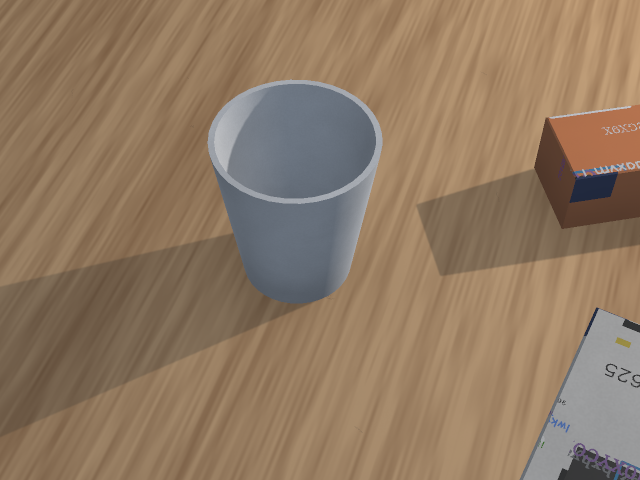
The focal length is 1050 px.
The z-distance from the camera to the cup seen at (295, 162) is 540 mm.
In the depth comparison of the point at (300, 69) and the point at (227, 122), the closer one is the point at (227, 122).
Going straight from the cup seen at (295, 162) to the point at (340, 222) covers 69 mm.
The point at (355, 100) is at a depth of 500 mm.
